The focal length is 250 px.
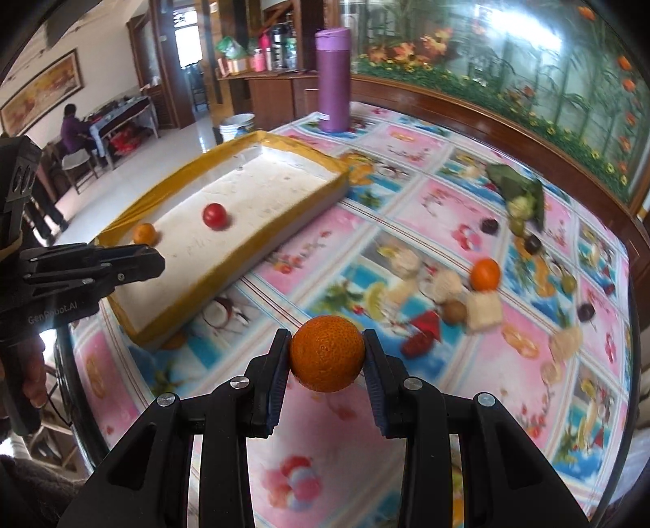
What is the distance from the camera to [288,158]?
33.6cm

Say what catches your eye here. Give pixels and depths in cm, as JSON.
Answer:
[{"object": "orange", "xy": [326, 353], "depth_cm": 10.1}]

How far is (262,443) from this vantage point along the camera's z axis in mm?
142

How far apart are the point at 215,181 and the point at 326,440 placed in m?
0.35

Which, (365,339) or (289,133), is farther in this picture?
(289,133)

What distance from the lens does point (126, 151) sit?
99.71 inches

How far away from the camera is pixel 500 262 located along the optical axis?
9.27 inches

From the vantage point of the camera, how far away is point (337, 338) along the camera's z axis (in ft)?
0.34

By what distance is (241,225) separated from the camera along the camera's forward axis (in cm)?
27.4

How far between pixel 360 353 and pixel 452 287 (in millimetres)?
126

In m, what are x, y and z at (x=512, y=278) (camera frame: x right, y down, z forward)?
(0.213, 0.008, 0.221)

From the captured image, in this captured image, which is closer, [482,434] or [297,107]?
[482,434]

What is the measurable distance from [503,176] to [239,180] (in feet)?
1.37

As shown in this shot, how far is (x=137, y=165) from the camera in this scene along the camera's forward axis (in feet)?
7.18

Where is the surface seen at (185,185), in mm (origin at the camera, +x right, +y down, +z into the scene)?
(-195, -121, 299)

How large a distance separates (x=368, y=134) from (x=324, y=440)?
0.49 metres

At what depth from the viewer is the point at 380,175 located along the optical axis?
33.4 cm

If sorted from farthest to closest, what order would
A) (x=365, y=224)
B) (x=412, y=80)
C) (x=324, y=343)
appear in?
1. (x=412, y=80)
2. (x=365, y=224)
3. (x=324, y=343)
